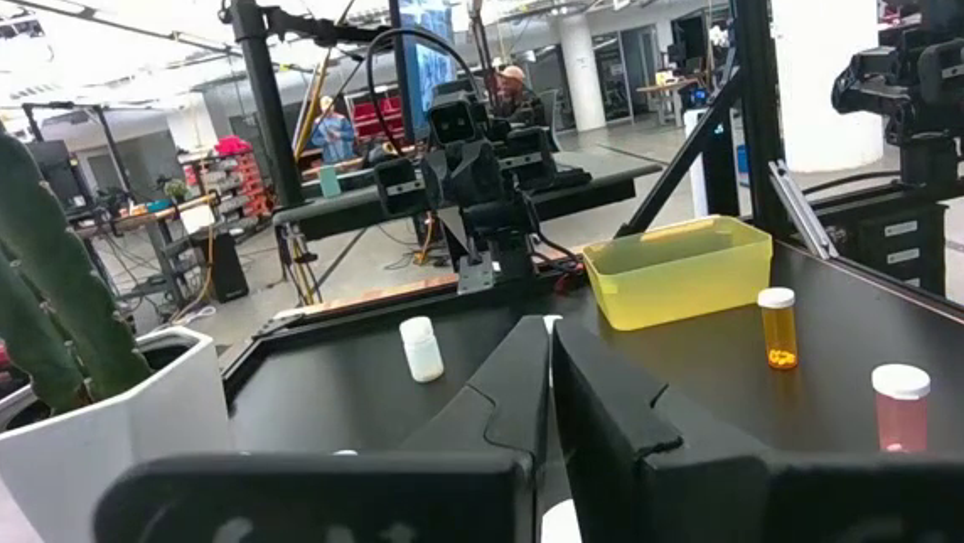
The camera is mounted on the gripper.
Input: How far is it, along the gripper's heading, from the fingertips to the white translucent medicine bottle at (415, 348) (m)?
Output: 0.294 meters.
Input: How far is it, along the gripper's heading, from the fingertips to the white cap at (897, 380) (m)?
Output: 0.163 meters.
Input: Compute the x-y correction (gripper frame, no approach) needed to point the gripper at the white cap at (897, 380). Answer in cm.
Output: Right by 21.2 centimeters, down by 12.0 centimeters.
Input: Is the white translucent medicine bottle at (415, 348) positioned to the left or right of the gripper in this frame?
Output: Left.
